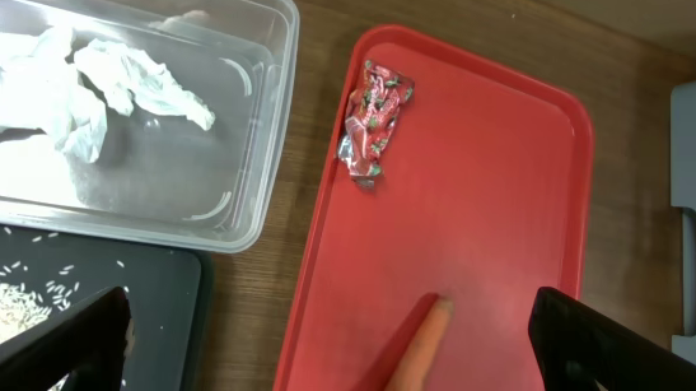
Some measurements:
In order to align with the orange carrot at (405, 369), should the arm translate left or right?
right
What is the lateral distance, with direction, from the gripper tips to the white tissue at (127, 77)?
16.0 centimetres left
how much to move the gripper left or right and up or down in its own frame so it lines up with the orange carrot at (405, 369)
6.3 centimetres right, then 25.1 centimetres down
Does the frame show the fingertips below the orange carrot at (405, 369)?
no
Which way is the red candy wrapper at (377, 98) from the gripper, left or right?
right
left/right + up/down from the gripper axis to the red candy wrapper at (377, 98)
4.2 centimetres right, then 4.9 centimetres down
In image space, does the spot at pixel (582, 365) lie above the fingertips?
no
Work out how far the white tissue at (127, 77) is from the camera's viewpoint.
around 32.0 centimetres
